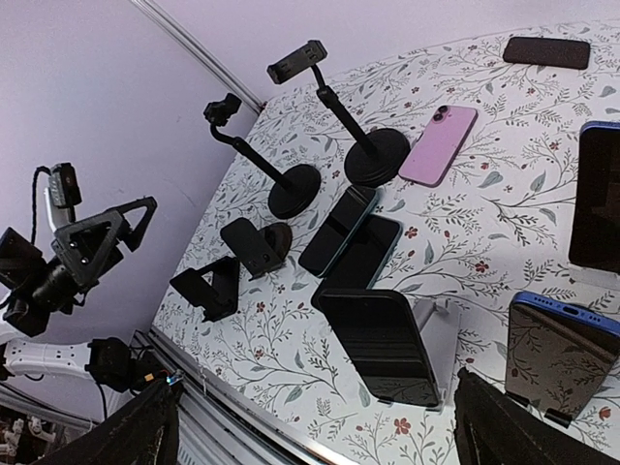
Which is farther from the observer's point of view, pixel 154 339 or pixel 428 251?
pixel 154 339

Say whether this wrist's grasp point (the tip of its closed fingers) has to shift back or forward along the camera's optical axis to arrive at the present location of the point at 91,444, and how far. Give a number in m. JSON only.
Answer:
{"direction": "back", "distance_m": 0.040}

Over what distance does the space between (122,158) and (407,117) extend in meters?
0.65

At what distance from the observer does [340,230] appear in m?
0.46

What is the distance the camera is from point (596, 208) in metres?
0.19

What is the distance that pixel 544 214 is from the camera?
29.4cm

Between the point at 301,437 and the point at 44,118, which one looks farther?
the point at 44,118

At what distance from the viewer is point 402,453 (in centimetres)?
26.6

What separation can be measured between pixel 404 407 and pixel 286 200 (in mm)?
391

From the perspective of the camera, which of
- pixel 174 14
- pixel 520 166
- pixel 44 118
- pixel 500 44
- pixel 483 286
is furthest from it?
pixel 174 14

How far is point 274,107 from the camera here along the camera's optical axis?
0.88 metres

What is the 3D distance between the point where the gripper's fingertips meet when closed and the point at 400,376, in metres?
0.18

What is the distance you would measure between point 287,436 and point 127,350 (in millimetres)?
346

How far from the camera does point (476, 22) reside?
0.48 m

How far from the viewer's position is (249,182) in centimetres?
72.8

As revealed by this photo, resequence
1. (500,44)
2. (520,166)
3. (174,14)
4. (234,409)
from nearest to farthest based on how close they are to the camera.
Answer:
1. (520,166)
2. (234,409)
3. (500,44)
4. (174,14)

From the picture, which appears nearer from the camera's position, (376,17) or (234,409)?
(234,409)

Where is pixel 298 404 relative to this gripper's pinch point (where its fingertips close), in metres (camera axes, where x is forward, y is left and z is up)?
(0.276, 0.016, -0.162)

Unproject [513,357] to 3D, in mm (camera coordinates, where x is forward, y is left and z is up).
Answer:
(183, -137, -86)

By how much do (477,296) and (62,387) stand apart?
2.903 feet

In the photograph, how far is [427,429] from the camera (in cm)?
26.6

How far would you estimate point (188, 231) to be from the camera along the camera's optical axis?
84.9 centimetres

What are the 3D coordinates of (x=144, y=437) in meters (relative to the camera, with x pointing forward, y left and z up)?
(0.073, 0.047, -0.059)

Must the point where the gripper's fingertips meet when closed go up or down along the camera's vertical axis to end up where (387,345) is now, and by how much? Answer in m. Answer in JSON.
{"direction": "down", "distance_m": 0.033}

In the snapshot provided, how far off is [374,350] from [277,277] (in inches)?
11.24

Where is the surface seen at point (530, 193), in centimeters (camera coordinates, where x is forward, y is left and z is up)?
(31.7, -24.9, 4.2)

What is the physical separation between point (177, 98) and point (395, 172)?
2.129ft
